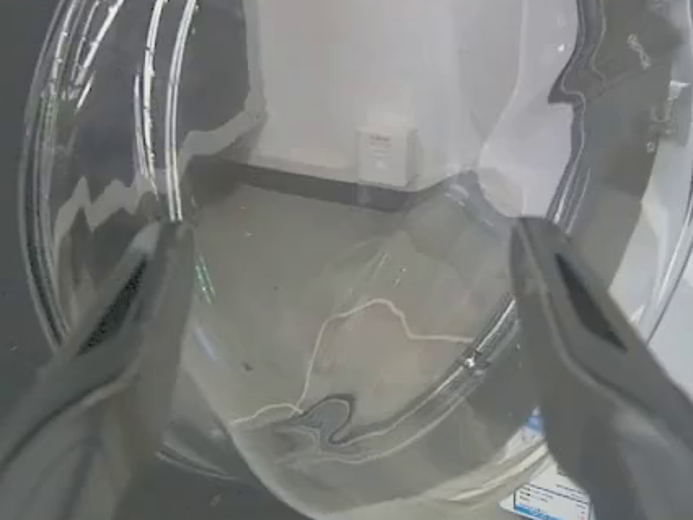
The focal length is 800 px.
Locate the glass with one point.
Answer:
(366, 118)

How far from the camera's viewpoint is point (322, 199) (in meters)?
0.30

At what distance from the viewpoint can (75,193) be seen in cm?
25.0

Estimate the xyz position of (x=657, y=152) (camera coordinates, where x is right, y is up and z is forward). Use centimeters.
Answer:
(13.7, 4.7, 34.3)

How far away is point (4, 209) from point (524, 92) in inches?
8.07

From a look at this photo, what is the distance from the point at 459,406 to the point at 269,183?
0.12 meters

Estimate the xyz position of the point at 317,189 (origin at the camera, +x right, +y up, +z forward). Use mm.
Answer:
(-11, 26, 295)

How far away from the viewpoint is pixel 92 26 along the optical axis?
238 mm

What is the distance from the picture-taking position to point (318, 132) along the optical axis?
289mm

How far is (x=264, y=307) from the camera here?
0.944 feet

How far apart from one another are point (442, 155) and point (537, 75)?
5.5cm

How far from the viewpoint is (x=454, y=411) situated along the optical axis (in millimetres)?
329

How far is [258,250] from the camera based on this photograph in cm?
28.5

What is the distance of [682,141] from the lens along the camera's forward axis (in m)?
0.34

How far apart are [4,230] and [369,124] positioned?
0.13 meters
